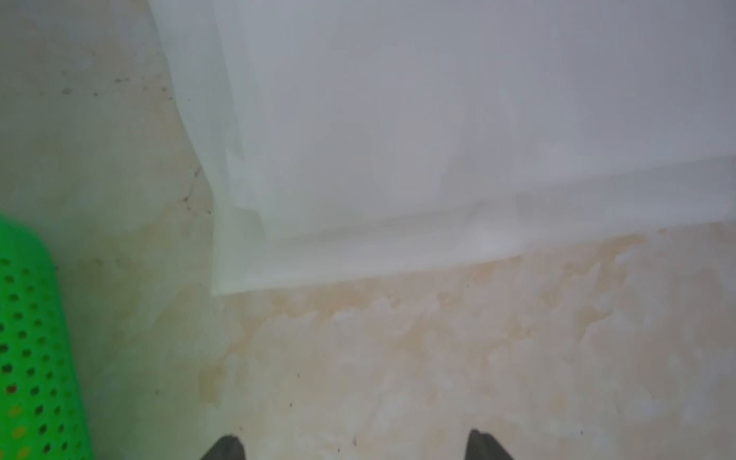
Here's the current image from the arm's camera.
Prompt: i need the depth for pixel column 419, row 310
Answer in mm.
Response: Somewhere near 201 mm.

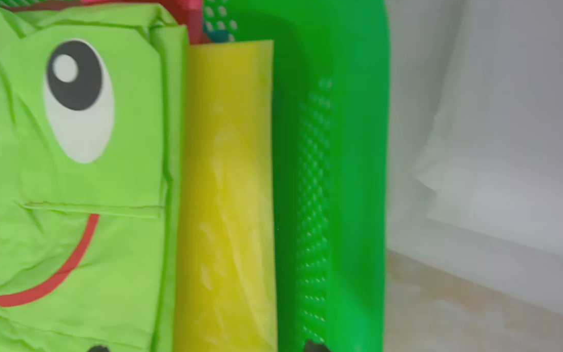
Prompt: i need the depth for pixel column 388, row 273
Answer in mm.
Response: Somewhere near 222 mm.

